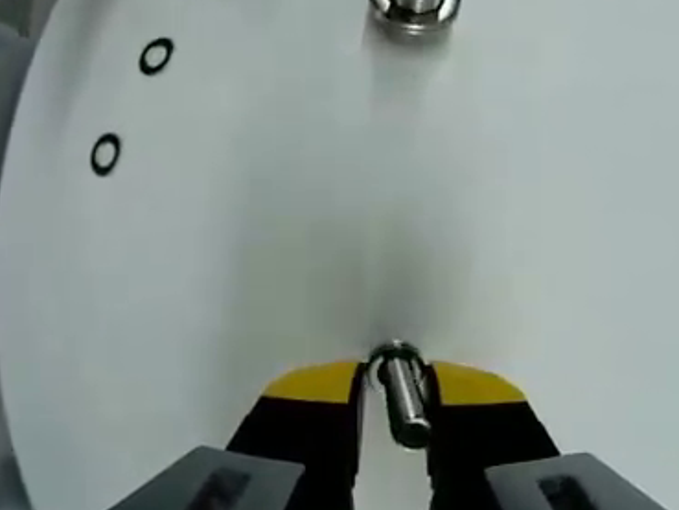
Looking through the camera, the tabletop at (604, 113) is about 132 millimetres away.
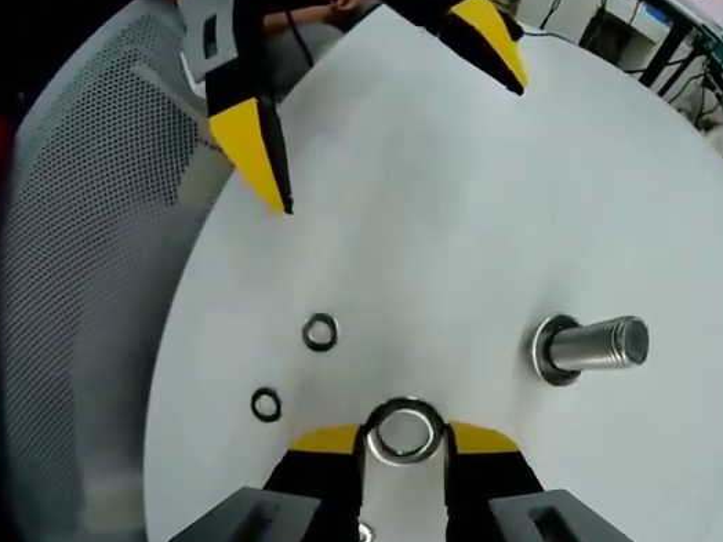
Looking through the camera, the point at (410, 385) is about 132 millimetres away.
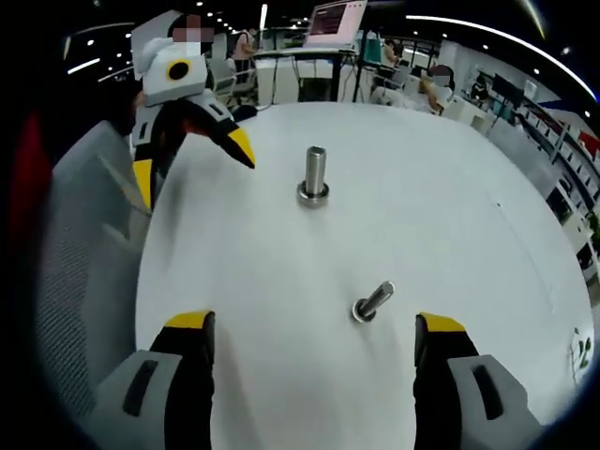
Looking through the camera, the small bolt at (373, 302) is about 122 millimetres away.
